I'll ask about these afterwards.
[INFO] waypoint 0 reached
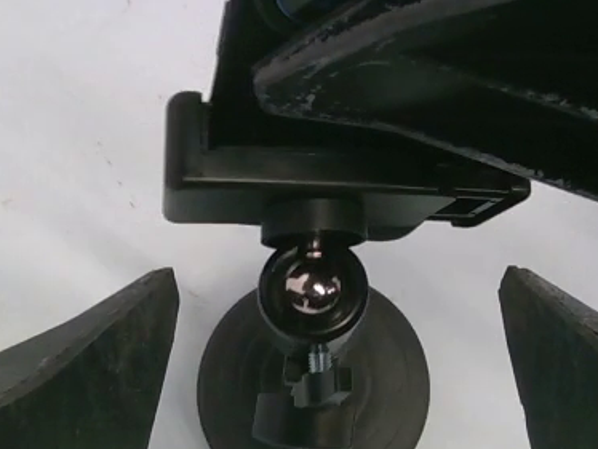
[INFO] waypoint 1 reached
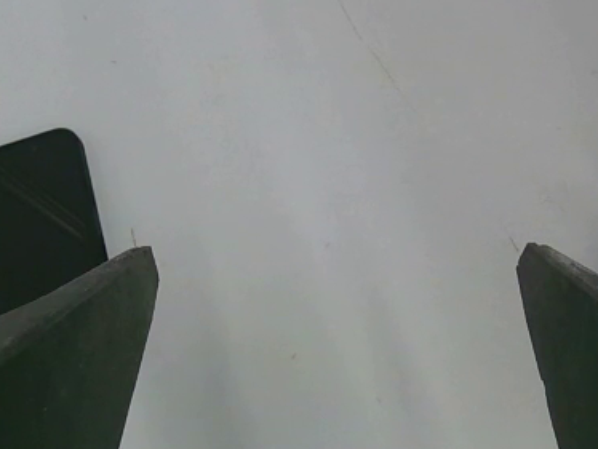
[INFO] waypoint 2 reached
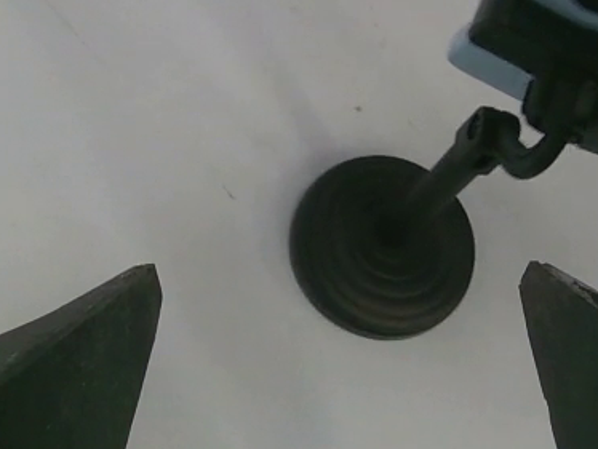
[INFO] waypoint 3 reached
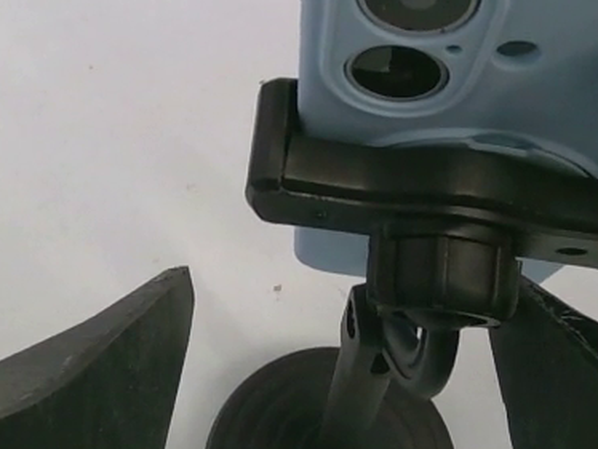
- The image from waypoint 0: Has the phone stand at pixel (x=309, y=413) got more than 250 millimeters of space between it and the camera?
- No
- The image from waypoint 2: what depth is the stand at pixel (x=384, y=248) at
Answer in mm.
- From where the picture was taken, the stand at pixel (x=384, y=248) is about 366 millimeters away.
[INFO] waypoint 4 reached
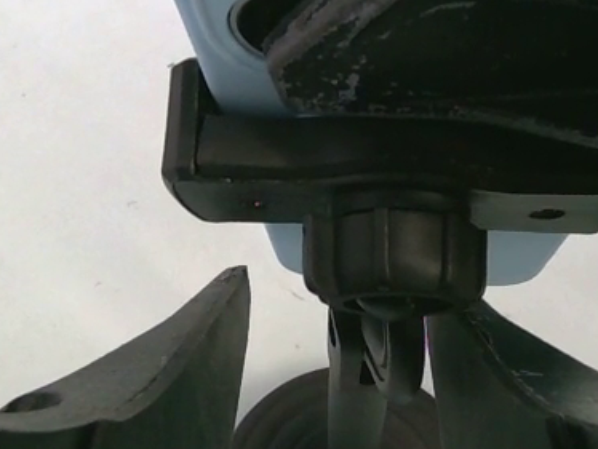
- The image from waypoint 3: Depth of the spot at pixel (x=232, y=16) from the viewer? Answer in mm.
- The distance between the camera and the spot at pixel (x=232, y=16) comes out to 488 millimeters.
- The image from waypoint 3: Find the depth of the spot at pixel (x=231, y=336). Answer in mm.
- Looking through the camera, the spot at pixel (x=231, y=336) is about 322 millimeters away.
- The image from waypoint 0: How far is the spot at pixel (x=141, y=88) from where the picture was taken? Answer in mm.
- The spot at pixel (x=141, y=88) lies at roughly 399 millimeters from the camera.
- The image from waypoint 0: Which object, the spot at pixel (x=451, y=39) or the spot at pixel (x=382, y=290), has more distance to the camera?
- Ranking the spot at pixel (x=451, y=39) and the spot at pixel (x=382, y=290) by depth, the farther comes out as the spot at pixel (x=382, y=290).
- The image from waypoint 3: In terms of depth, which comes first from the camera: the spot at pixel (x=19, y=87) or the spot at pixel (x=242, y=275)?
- Between the spot at pixel (x=19, y=87) and the spot at pixel (x=242, y=275), the one closer to the camera is the spot at pixel (x=242, y=275).
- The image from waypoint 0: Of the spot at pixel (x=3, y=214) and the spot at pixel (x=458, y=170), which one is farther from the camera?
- Between the spot at pixel (x=458, y=170) and the spot at pixel (x=3, y=214), the greater distance from the camera belongs to the spot at pixel (x=3, y=214).
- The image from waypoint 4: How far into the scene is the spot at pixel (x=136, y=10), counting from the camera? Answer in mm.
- The camera sees the spot at pixel (x=136, y=10) at a depth of 500 millimeters.
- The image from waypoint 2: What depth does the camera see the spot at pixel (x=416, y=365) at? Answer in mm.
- The distance between the lens and the spot at pixel (x=416, y=365) is 358 millimeters.
